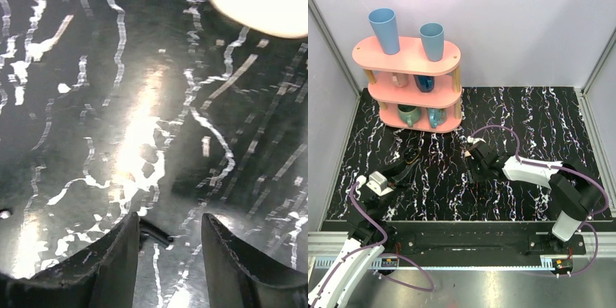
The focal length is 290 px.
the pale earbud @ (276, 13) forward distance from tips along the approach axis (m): 0.046
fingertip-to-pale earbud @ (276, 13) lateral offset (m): 0.045 right
